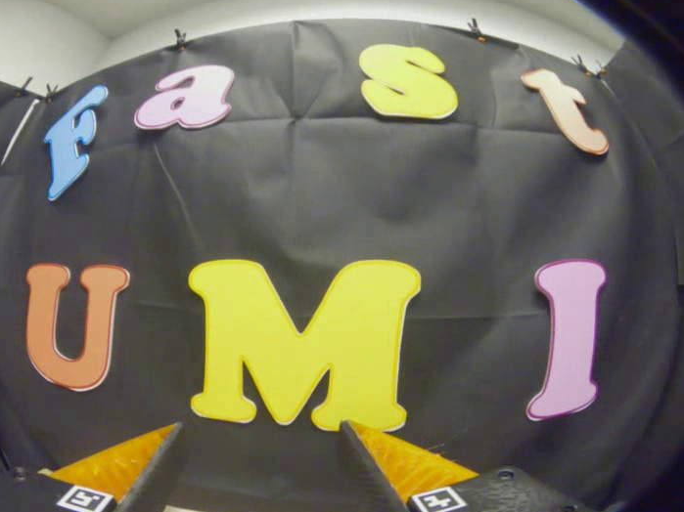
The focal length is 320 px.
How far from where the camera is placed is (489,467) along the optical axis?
386 millimetres

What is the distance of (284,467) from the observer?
1.331ft

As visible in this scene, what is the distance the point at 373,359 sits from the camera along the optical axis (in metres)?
0.43

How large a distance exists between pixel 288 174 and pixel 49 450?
0.93 metres

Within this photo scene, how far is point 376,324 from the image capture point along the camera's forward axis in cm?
44.5

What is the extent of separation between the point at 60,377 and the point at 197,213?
0.50 meters

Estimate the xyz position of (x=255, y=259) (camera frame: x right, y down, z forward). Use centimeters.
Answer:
(-13.0, 0.5, 46.4)

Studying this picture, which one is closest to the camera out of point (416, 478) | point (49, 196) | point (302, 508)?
point (416, 478)

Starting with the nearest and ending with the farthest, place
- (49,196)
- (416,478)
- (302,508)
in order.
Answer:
(416,478)
(302,508)
(49,196)

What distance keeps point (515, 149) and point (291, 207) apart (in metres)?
0.45

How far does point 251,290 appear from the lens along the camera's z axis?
1.484 feet

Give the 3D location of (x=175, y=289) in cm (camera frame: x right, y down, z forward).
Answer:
(-27.1, 6.0, 45.9)

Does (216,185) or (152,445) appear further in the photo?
(216,185)

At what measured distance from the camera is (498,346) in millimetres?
433

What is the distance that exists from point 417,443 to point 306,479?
0.661 feet

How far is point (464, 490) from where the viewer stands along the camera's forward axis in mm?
67

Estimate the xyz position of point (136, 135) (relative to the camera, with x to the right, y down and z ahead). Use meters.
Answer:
(-0.422, -0.320, 0.529)

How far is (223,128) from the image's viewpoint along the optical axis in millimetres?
526

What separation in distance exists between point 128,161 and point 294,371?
1.874 ft

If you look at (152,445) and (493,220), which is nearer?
(152,445)

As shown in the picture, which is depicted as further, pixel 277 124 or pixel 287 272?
pixel 277 124

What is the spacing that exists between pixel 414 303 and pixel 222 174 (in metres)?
0.40

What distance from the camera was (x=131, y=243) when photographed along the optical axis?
477 mm
